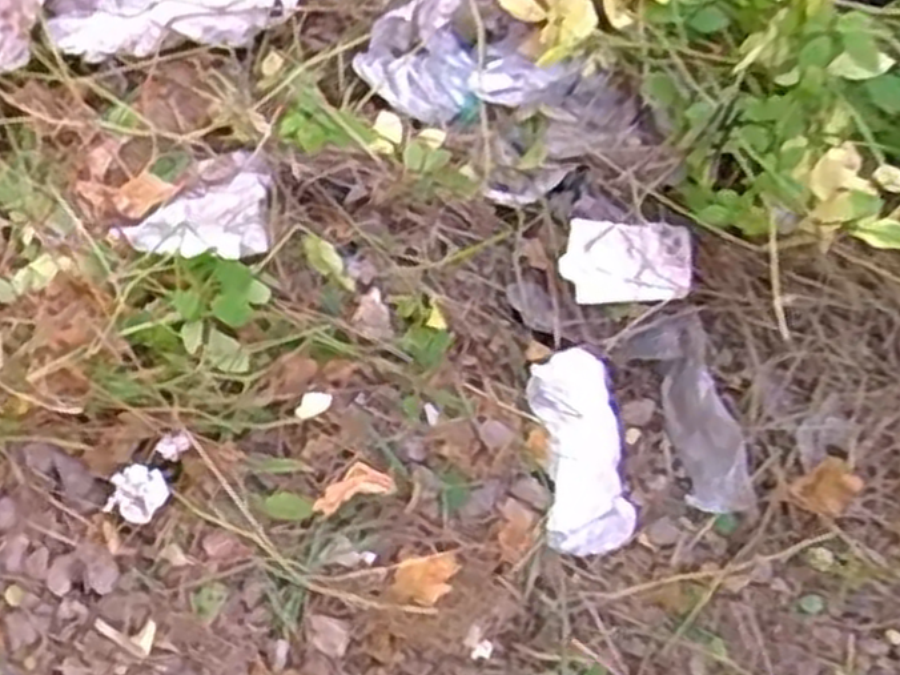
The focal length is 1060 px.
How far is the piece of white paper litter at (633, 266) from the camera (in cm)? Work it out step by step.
Edges: (557, 261), (692, 261)
True size ≈ 11.6 cm
Size in pixels = 692 − 557 = 135 px
Depth = focal length × true size / size in pixels = 1060 × 11.6 / 135 = 91.1 cm
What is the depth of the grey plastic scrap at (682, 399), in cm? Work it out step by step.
Edges: (648, 322), (743, 511)
True size ≈ 18.6 cm
Size in pixels = √((743 − 648)² + (511 − 322)²) = 212 px
Depth = focal length × true size / size in pixels = 1060 × 18.6 / 212 = 93.0 cm
